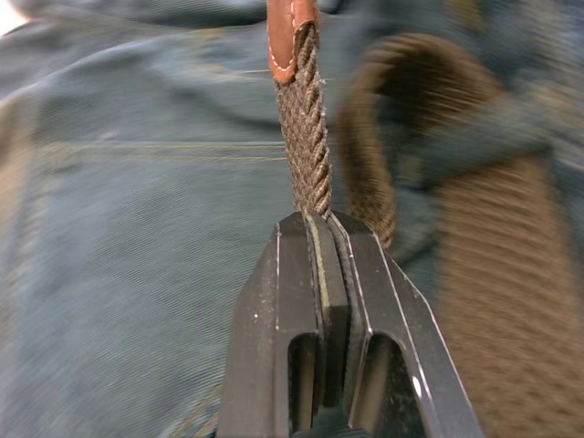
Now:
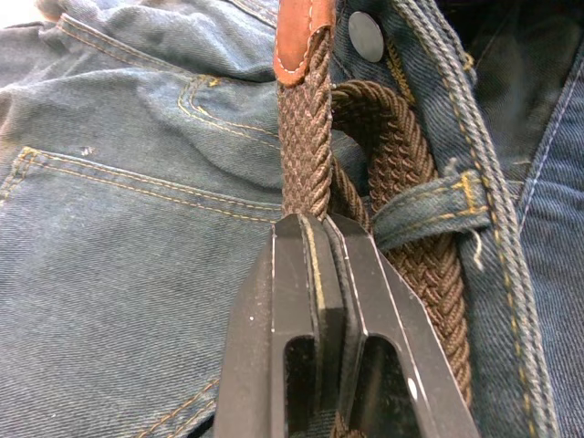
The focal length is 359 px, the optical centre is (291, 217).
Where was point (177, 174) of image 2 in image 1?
[201, 133]
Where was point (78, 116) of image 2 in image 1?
[92, 101]
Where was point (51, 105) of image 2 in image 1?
[63, 96]
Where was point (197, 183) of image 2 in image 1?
[223, 137]
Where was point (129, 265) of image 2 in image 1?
[177, 228]
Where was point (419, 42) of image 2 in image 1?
out of view
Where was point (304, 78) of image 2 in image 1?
moved
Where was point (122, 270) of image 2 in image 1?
[172, 234]
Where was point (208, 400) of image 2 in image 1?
hidden
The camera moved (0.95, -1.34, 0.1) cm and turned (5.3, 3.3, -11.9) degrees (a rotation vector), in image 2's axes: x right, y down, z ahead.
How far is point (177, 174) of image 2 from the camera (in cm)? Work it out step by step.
In image 1: (201, 133)
Lens distortion: small
With the camera's turn undone = (201, 133) rotated by (-5.3, -3.3, 11.9) degrees = (197, 148)
Parallax in y = 148 - 174 = -26 px
Pixels from centre = 148 - 217 = -69 px
Depth = (focal length × move down - pixels from centre × move ahead) / parallax = (359 × (-1.34) - (-69) × 0.1) / (-26) = (-481.06 - (-6.9)) / (-26) = -474.16 / (-26) = 18.2 cm
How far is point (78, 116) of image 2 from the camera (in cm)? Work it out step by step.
In image 1: (92, 101)
Lens distortion: small
With the camera's turn undone = (92, 101) rotated by (-5.3, -3.3, 11.9) degrees = (96, 93)
Parallax in y = 93 - 116 = -23 px
Pixels from centre = 93 - 217 = -124 px
Depth = (focal length × move down - pixels from centre × move ahead) / parallax = (359 × (-1.34) - (-124) × 0.1) / (-23) = (-481.06 - (-12.4)) / (-23) = -468.66 / (-23) = 20.4 cm
